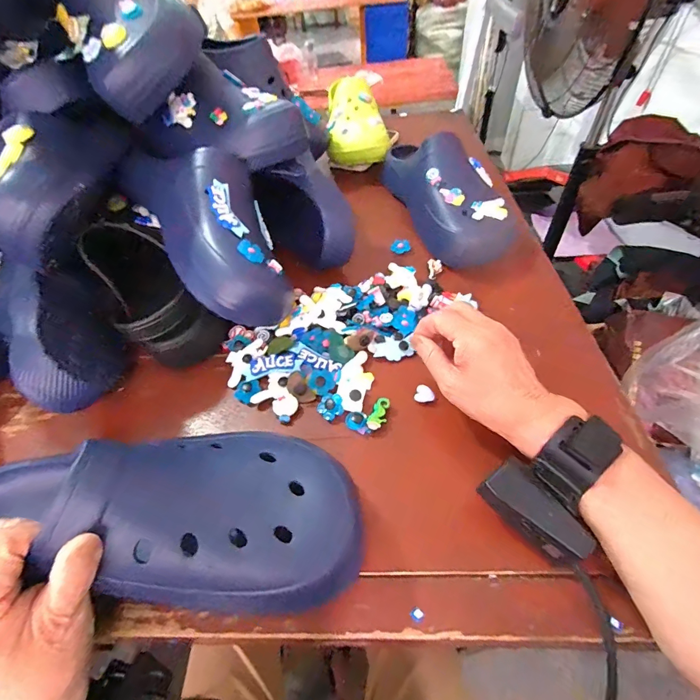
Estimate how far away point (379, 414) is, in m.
0.332
